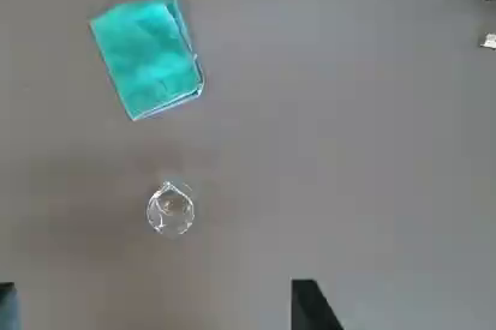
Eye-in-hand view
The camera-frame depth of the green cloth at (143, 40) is 24 in.
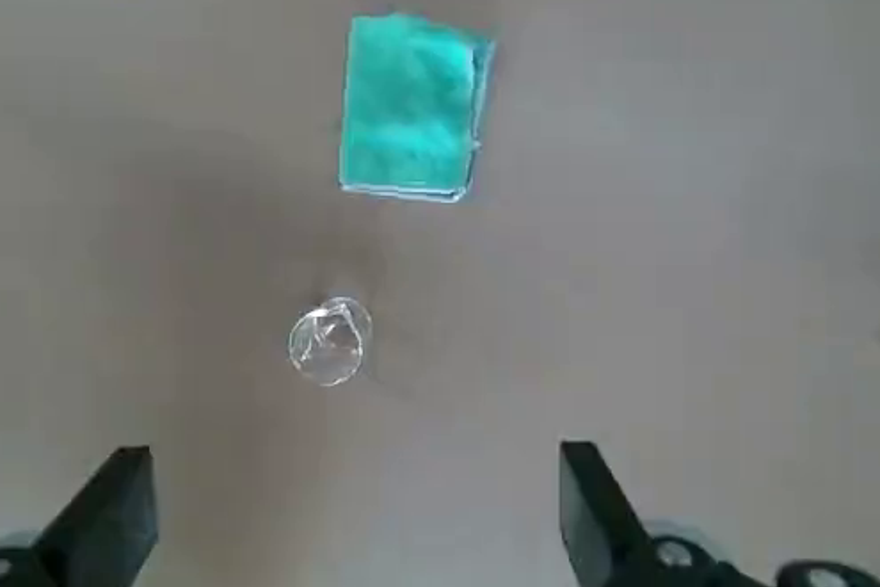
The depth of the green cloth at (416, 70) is 22 in.
